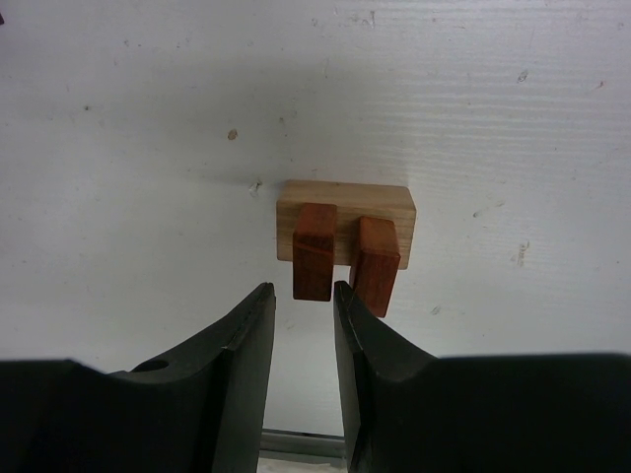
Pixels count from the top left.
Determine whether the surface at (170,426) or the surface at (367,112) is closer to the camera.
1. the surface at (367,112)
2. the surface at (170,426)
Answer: 2
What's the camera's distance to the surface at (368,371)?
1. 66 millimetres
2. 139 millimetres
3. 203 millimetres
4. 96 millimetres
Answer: 1
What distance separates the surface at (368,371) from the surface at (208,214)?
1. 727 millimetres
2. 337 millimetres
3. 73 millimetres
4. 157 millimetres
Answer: 4
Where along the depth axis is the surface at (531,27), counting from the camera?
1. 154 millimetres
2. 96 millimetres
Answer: 1
